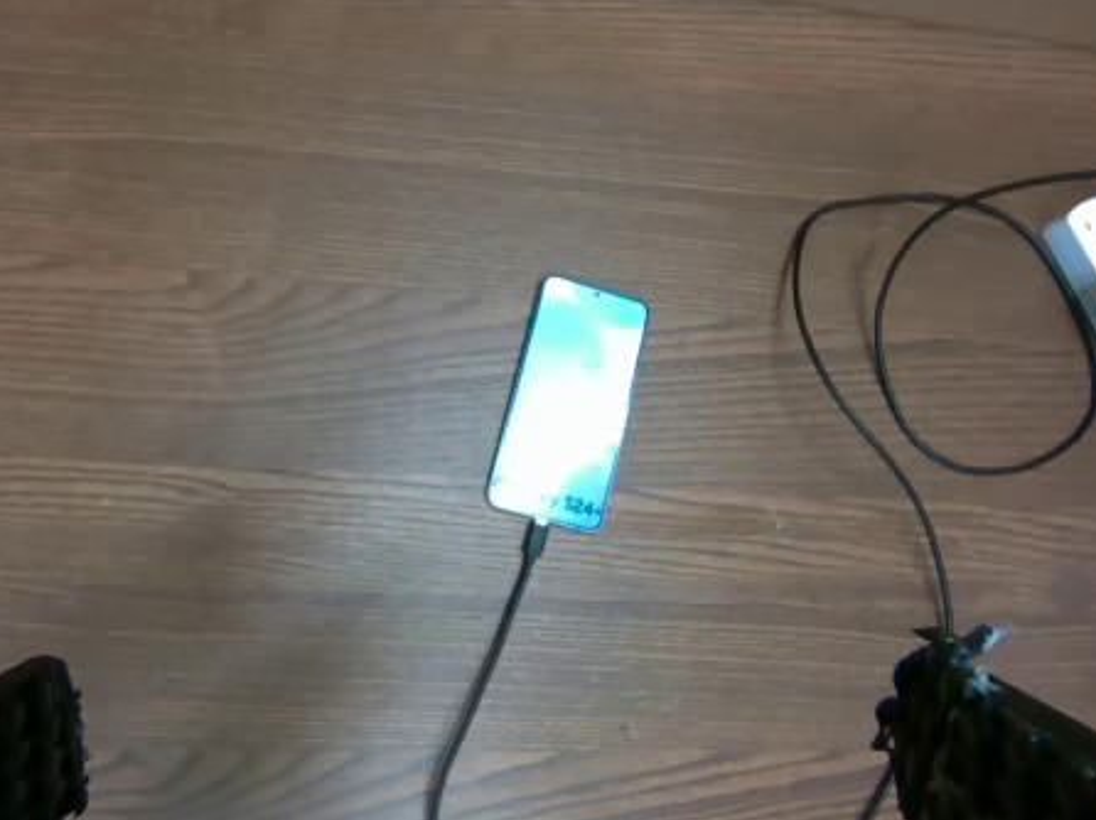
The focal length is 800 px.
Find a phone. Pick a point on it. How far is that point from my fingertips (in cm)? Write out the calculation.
Where the fingertips would meet: at (455, 700), depth ≈ 9.5 cm
Phone: at (551, 477), depth ≈ 50.4 cm
Ahead = object depth − fingertip depth = 50.4 − 9.5 = 40.9 cm
Right of the fingertips ≈ 5.6 cm
Down from the fingertips ≈ 0.3 cm
Distance = √(ahead² + right² + down²) = √(40.9² + 5.6² + 0.3²) = 41.3 cm
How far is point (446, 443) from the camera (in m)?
0.506
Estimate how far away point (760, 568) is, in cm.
52.3
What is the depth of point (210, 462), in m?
0.482
